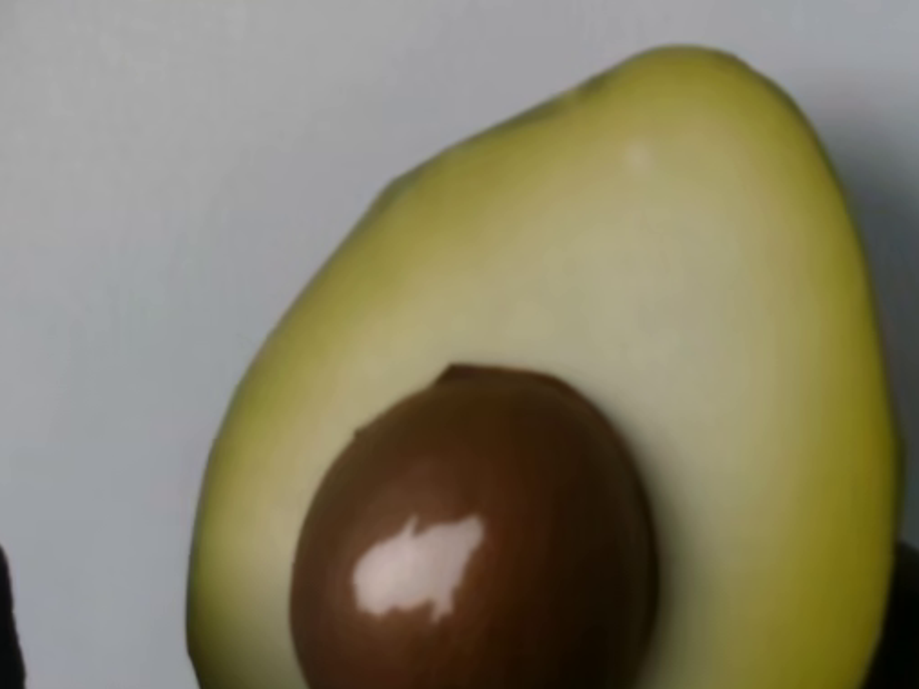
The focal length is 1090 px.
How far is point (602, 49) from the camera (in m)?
0.128
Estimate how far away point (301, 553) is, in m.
0.101
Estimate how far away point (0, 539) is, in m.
0.163
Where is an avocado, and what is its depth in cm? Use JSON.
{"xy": [553, 461], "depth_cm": 9.3}
